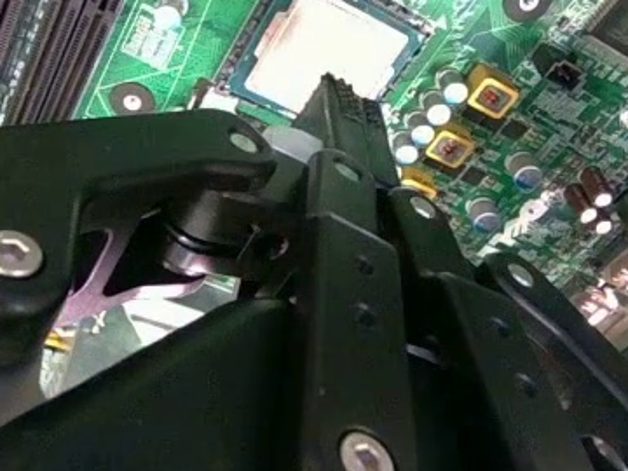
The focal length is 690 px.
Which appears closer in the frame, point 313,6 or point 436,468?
point 436,468

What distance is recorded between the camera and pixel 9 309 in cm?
6.8

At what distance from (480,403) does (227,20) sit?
11.8 cm

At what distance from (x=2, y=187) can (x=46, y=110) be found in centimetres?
11.1

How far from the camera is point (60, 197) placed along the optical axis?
0.083m

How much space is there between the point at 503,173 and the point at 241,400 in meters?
0.148

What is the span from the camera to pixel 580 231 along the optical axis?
0.221 m

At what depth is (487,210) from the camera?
0.212 m

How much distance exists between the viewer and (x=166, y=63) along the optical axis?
0.577ft

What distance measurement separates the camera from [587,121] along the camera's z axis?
193 mm

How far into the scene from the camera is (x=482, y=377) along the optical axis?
0.290ft

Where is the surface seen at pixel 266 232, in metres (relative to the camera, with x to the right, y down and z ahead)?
(-0.008, -0.001, 0.114)

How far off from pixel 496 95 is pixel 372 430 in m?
0.129

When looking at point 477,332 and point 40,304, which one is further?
point 477,332

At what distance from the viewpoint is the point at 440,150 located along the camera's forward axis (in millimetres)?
191

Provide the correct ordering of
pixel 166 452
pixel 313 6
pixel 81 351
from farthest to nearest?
pixel 81 351
pixel 313 6
pixel 166 452

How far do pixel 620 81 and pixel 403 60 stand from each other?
0.061 m

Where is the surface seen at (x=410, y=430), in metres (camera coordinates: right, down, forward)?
(0.010, 0.020, 0.074)

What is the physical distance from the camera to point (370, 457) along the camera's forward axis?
0.068 m

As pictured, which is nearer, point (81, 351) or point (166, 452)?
point (166, 452)

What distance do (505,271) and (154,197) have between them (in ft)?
0.205

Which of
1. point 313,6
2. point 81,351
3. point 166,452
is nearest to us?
point 166,452

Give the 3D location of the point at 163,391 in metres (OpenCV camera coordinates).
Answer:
(-0.015, 0.016, 0.070)
